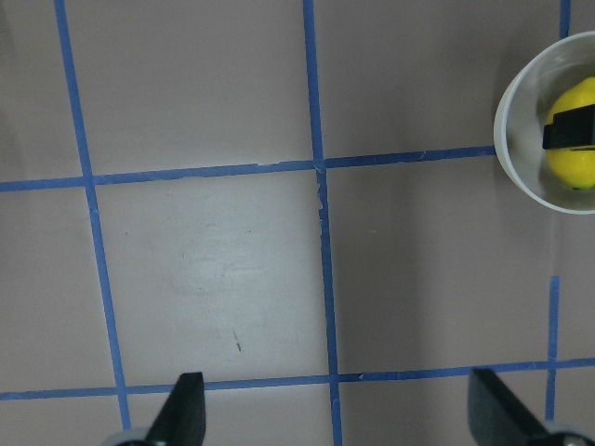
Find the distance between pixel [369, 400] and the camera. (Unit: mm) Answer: 484 millimeters.
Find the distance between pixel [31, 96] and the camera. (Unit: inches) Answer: 16.9 inches.
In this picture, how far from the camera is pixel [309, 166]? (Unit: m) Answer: 0.438 meters.
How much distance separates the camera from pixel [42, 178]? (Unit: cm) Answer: 44.4 centimeters.
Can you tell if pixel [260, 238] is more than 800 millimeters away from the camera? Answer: No.
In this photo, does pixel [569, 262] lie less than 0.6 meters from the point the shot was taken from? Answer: Yes.
